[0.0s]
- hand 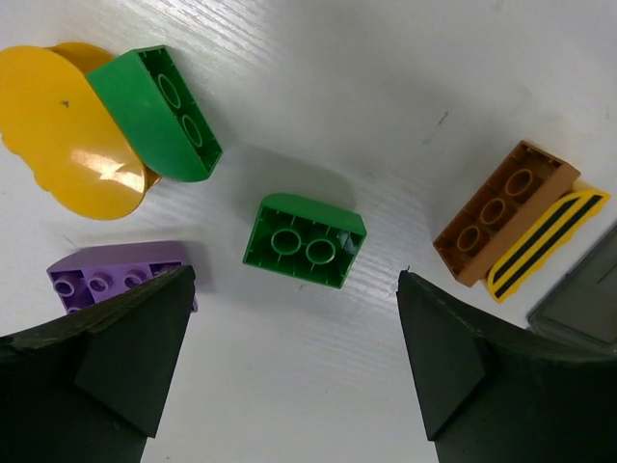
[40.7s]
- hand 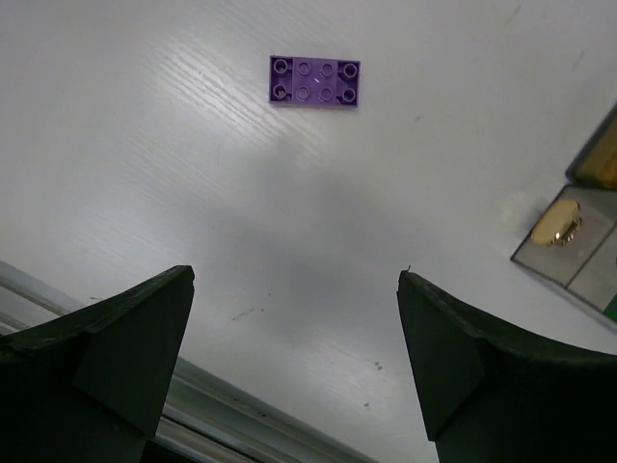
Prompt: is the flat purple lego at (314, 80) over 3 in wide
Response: Nope.

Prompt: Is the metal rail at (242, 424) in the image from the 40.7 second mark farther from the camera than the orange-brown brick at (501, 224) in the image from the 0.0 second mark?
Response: Yep.

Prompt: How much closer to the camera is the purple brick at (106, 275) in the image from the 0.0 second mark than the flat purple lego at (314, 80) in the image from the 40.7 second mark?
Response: 3.5 in.

